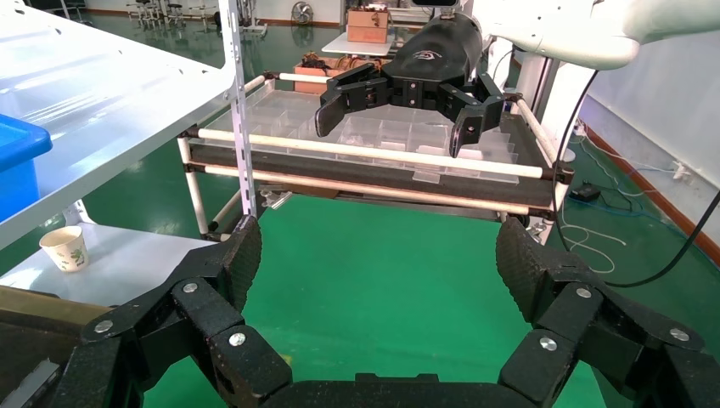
1. What's the range from the camera to the spot at pixel (205, 297) (meters)? Number only.
0.10
2. How much distance separates the camera from the spot at pixel (622, 190) (meters)? Number only.
2.51
3. Where along the depth axis is the spot at pixel (618, 357), counting from the camera (meters)? Number only.
0.10
